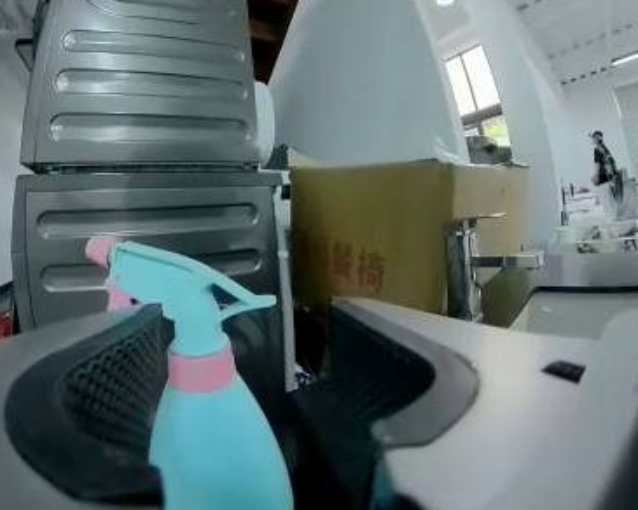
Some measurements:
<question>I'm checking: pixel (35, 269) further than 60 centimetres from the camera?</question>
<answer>no</answer>
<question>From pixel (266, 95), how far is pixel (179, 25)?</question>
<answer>approximately 26.9 centimetres</answer>
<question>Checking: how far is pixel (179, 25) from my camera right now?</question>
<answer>approximately 35.3 centimetres</answer>
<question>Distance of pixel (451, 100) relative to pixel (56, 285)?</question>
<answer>approximately 134.5 centimetres</answer>
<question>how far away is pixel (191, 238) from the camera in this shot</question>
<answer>approximately 44.6 centimetres</answer>
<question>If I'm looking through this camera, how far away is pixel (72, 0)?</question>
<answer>approximately 20.1 centimetres</answer>
